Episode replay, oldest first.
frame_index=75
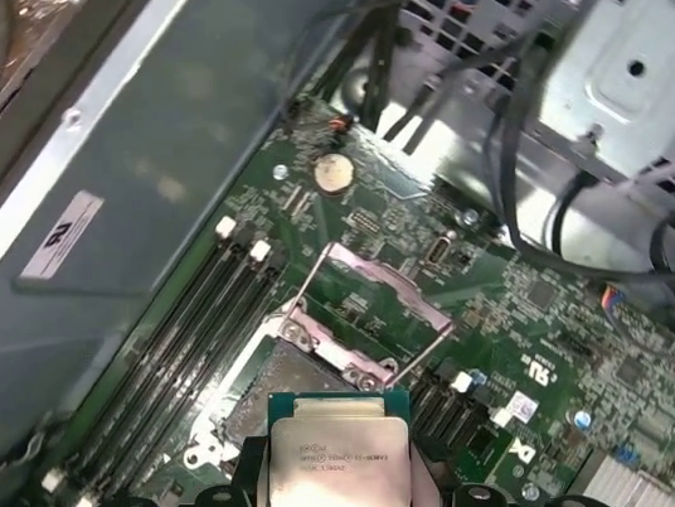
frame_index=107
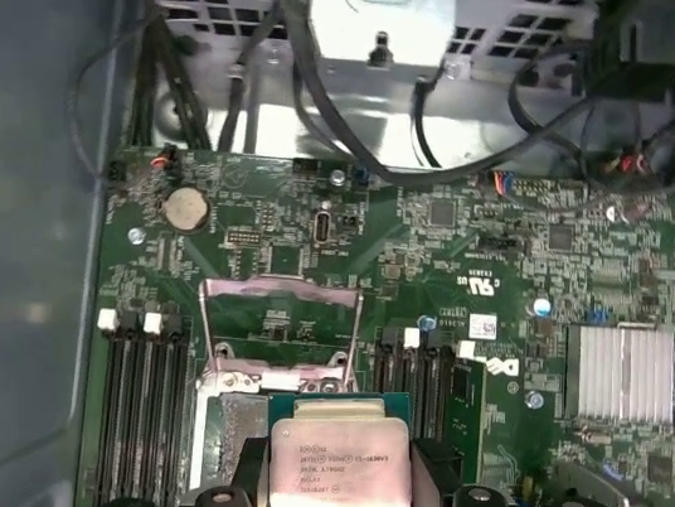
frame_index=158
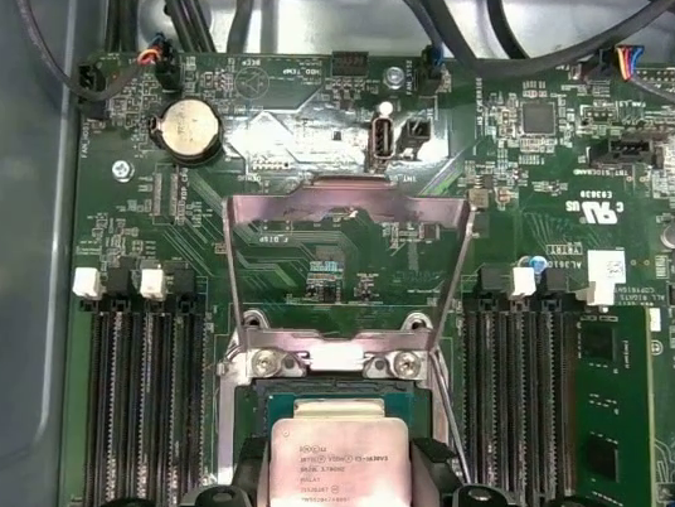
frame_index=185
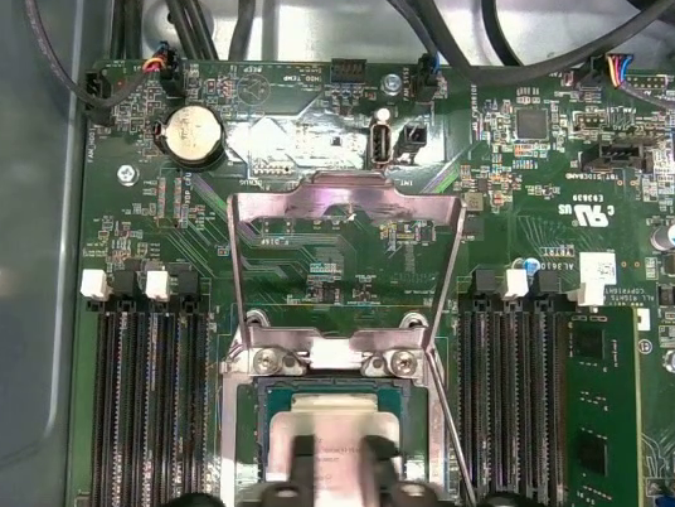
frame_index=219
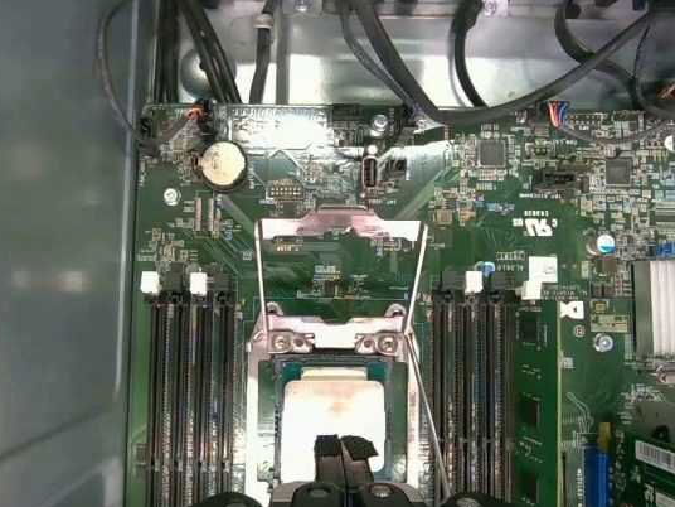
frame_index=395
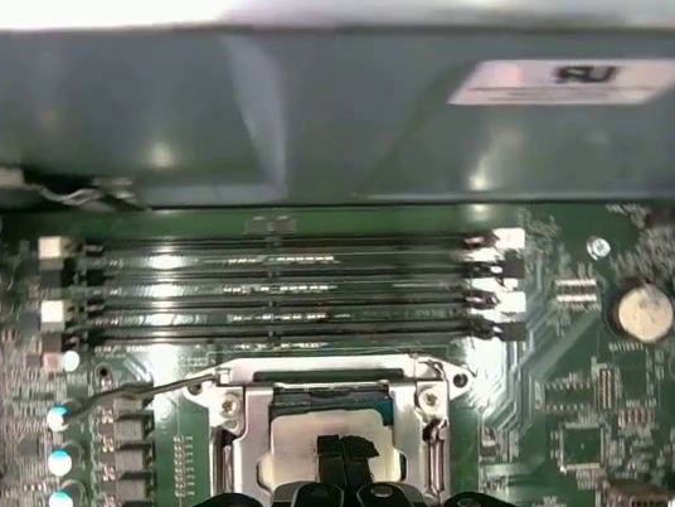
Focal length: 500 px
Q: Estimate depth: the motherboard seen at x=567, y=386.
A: The estimated depth of the motherboard seen at x=567, y=386 from the camera is 18.5 centimetres.
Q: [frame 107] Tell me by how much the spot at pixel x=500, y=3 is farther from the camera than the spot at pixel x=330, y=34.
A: The front-to-back separation from the spot at pixel x=330, y=34 back to the spot at pixel x=500, y=3 is 5.3 centimetres.
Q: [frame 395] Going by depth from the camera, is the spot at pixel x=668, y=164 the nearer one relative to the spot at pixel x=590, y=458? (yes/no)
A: yes
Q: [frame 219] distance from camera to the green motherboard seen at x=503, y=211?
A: From the lens, the green motherboard seen at x=503, y=211 is about 23.2 centimetres away.
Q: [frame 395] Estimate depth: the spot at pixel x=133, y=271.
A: The spot at pixel x=133, y=271 sits 17.0 centimetres from the camera.
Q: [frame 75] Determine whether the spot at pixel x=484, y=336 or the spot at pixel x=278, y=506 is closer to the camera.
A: Of the spot at pixel x=484, y=336 and the spot at pixel x=278, y=506, the lower depth value goes to the spot at pixel x=278, y=506.
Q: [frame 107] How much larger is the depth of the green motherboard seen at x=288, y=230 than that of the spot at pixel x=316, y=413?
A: The green motherboard seen at x=288, y=230 sits deeper in the scene than the spot at pixel x=316, y=413, by 8.3 centimetres.
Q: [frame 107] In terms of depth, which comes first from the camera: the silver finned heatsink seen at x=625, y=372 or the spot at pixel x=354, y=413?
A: Of the silver finned heatsink seen at x=625, y=372 and the spot at pixel x=354, y=413, the shallower in depth is the spot at pixel x=354, y=413.
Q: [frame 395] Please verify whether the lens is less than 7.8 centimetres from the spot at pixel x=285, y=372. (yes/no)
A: no
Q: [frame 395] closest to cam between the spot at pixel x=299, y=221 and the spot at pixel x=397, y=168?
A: Out of the spot at pixel x=299, y=221 and the spot at pixel x=397, y=168, closest to the camera is the spot at pixel x=397, y=168.
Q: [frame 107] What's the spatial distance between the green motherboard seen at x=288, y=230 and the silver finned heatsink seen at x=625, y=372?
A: Going straight from the green motherboard seen at x=288, y=230 to the silver finned heatsink seen at x=625, y=372 covers 16.9 centimetres.
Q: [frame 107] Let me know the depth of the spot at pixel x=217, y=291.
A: The spot at pixel x=217, y=291 sits 23.3 centimetres from the camera.
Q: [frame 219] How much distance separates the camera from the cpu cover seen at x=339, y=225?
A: Looking through the camera, the cpu cover seen at x=339, y=225 is about 22.7 centimetres away.
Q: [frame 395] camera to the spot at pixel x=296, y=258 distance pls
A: The spot at pixel x=296, y=258 has a depth from the camera of 17.6 centimetres.
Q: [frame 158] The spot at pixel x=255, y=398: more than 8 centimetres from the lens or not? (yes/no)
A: yes
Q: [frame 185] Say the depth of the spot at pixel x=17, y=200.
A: The distance between the camera and the spot at pixel x=17, y=200 comes out to 13.9 centimetres.
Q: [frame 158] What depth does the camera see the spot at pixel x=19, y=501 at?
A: The scene depth at the spot at pixel x=19, y=501 is 13.9 centimetres.
